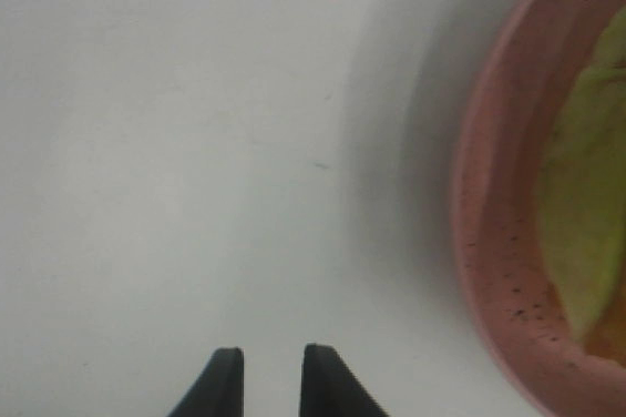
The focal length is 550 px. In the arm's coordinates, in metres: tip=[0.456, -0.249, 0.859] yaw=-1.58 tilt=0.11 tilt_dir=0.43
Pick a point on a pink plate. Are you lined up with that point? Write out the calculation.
Pink plate: at (543, 49)
Spot straight below the gripper: (277, 250)
Offset right in the picture ≈ 0.090 m
Offset up in the picture ≈ 0.078 m
Picture right, in the arm's axes = (cos(yaw), sin(yaw)) = (cos(-1.58), sin(-1.58)) = (-0.009, -1.000)
Picture up, in the arm's axes = (-sin(yaw), cos(yaw)) = (1.000, -0.009)
Move = offset right × picture right + offset up × picture up = 0.090 × (-0.009, -1.000) + 0.078 × (1.000, -0.009) = (0.077, -0.091) m
New position = tip + move = (0.456, -0.249) + (0.077, -0.091) = (0.533, -0.340) m
Length of the move = √(0.077² + (-0.091)²) = 0.119 m
Lined up (within 0.02 m)? 0.119 ≥ 0.02, so no
